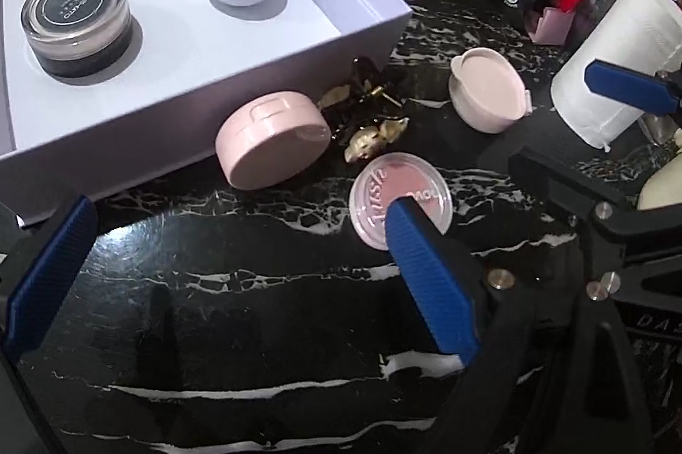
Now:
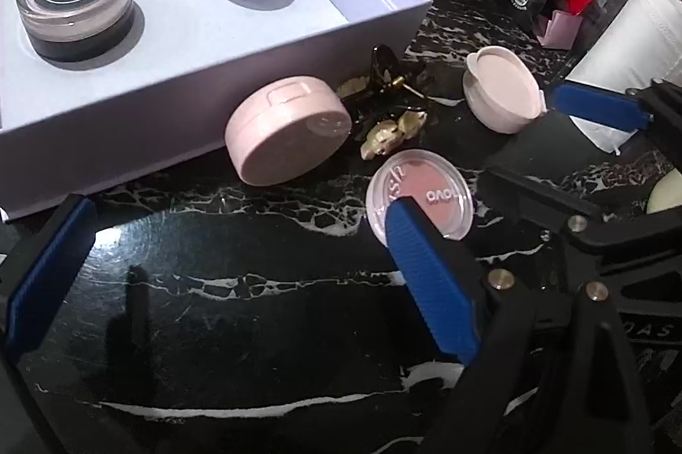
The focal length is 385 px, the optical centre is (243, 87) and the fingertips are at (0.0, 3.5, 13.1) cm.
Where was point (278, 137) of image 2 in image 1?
[263, 148]
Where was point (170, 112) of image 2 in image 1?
[169, 124]
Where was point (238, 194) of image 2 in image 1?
[230, 197]
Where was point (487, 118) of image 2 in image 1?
[471, 119]
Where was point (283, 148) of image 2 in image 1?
[268, 156]
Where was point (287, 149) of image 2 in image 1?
[272, 157]
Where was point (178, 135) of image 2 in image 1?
[176, 144]
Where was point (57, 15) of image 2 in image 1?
[60, 37]
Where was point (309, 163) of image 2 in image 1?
[295, 167]
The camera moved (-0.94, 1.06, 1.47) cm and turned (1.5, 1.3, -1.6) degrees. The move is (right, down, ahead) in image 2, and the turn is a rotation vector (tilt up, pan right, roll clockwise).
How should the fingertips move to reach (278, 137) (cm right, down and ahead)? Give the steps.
Match in image 1: (263, 148)
Lens distortion: small
With the camera's turn undone = (263, 148) rotated by (-1.5, -1.3, 1.6) degrees = (252, 159)
Parallax in x = 252 - 278 = -26 px
Pixels from centre = 252 - 243 = 9 px
Depth = (focal length · move right - pixels from centre · move ahead) / parallax = (385 · (-0.94) - 9 · 1.47) / (-26) = (-361.9 - 13.23) / (-26) = -375.13 / (-26) = 14.4 cm
Right of the camera = (x - centre x) · depth / focal length = (278 - 243) · 14.4 / 385 = 1.3 cm
Down from the camera = (y - centre y) · depth / focal length = (137 - 87) · 14.4 / 385 = 1.9 cm
Offset = (right, down, depth) - fingertips = (1.3, 1.9, 14.4) - (0.0, 3.5, 13.1) = (1.3, -1.6, 1.3) cm
Between the fingers? no
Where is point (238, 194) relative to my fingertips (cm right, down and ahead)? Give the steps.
Match in image 1: (230, 197)
Lens distortion: small
With the camera's turn undone = (230, 197) rotated by (-1.5, -1.3, 1.6) degrees = (218, 208)
Parallax in x = 218 - 238 = -20 px
Pixels from centre = 218 - 243 = -25 px
Depth = (focal length · move right - pixels from centre · move ahead) / parallax = (385 · (-0.94) - (-25) · 1.47) / (-20) = (-361.9 - (-36.75)) / (-20) = -325.15 / (-20) = 16.3 cm
Right of the camera = (x - centre x) · depth / focal length = (238 - 243) · 16.3 / 385 = -0.2 cm
Down from the camera = (y - centre y) · depth / focal length = (194 - 87) · 16.3 / 385 = 4.5 cm
Offset = (right, down, depth) - fingertips = (-0.2, 4.5, 16.3) - (0.0, 3.5, 13.1) = (-0.2, 1.0, 3.2) cm
Between the fingers? no
